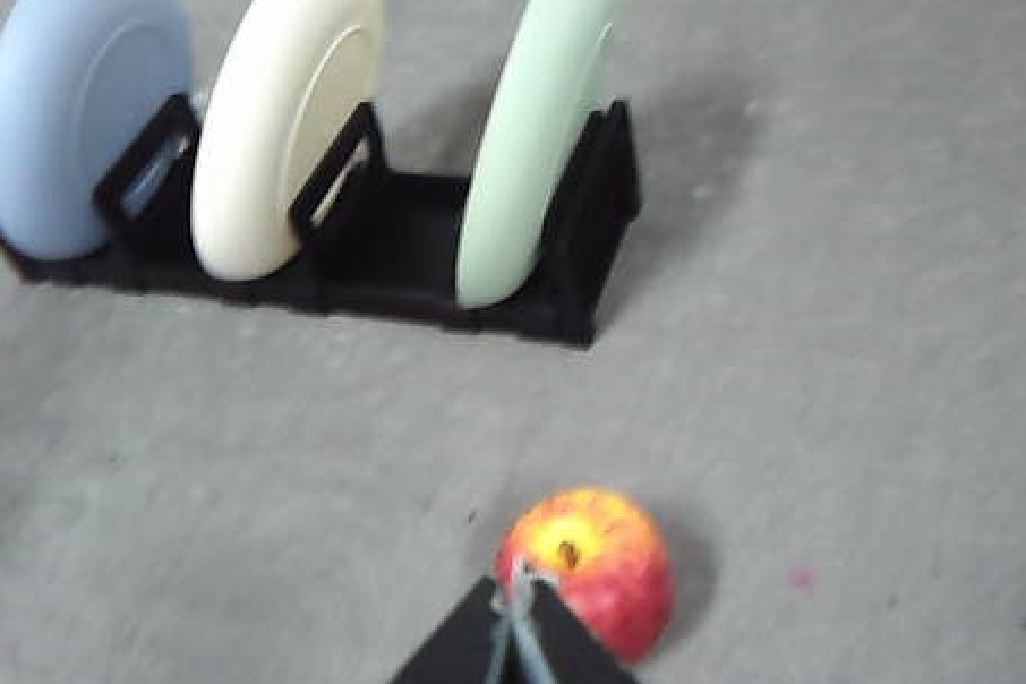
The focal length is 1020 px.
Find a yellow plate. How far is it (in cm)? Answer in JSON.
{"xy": [291, 105], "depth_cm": 50.1}
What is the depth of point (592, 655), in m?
0.105
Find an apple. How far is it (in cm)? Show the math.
Position in the image: (590, 567)
Edges: (522, 515), (672, 608)
Size in pixels = sqrt((672 - 522)^2 + (608 - 515)^2) = 176 px
Physical size: about 7.2 cm
Distance = focal length * physical size / size in pixels = 1020 * 7.2 / 176 = 41.7 cm
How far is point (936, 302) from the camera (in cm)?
52.7
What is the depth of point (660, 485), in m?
0.493
